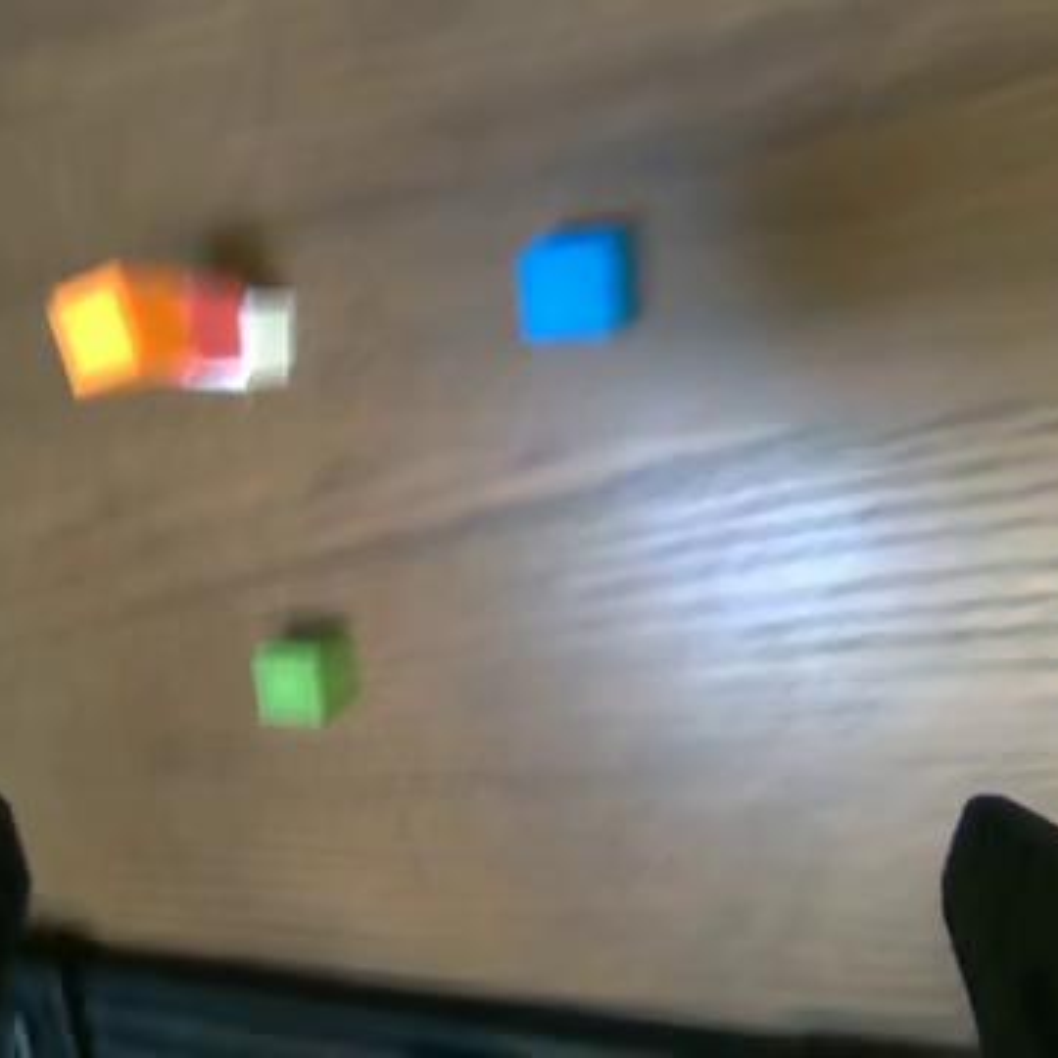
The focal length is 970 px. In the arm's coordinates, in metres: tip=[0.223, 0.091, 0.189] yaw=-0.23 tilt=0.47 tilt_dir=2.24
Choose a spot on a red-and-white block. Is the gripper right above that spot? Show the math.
Red-and-white block: at (245, 333)
Going straight down, the gripper lands at: (747, 513)
Gap right in the image ≈ -0.162 m
Gap up in the image ≈ 0.049 m
Image right, in the arm's axes = (cos(yaw), sin(yaw)) = (cos(-0.23), sin(-0.23)) = (0.974, -0.228)
Image up, in the arm's axes = (-sin(yaw), cos(yaw)) = (0.228, 0.974)
Move = gap right · image right + gap up · image up = -0.162 · (0.974, -0.228) + 0.049 · (0.228, 0.974) = (-0.147, 0.085) m
Goal = tip + move = (0.223, 0.091) + (-0.147, 0.085) = (0.076, 0.176) m
Distance to move = √((-0.147)² + 0.085²) = 0.170 m
Lined up (within 0.02 m)? 0.170 ≥ 0.02, so no
